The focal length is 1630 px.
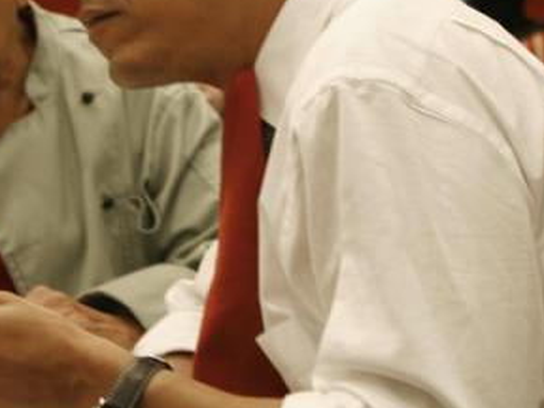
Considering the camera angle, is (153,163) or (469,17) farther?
(153,163)

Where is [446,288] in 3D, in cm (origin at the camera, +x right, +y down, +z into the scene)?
(12, 6, 113)

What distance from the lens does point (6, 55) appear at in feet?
7.43

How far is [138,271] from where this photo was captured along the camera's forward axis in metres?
2.18

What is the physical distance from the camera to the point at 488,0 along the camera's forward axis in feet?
18.0

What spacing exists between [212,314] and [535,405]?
344mm

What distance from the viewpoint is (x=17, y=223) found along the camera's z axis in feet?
7.17

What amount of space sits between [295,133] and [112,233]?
3.47 ft

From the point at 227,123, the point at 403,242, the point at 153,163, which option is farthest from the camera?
the point at 153,163

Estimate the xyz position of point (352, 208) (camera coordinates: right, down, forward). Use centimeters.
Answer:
(6, 0, 115)

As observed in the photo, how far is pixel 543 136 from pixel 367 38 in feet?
0.49

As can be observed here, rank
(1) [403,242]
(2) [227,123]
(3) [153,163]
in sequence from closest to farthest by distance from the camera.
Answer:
(1) [403,242] → (2) [227,123] → (3) [153,163]

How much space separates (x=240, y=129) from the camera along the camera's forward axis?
145cm

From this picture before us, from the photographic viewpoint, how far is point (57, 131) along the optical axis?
2.25 meters

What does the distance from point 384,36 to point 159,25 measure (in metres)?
0.28

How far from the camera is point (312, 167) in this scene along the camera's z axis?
119 centimetres

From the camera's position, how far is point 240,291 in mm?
1406

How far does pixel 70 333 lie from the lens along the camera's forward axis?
125 centimetres

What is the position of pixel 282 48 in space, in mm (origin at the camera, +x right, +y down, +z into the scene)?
(9, -137, 1430)

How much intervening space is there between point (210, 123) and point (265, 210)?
1.03 metres

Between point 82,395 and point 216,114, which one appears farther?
point 216,114

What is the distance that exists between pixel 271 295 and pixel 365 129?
201 millimetres

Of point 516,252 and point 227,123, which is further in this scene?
point 227,123
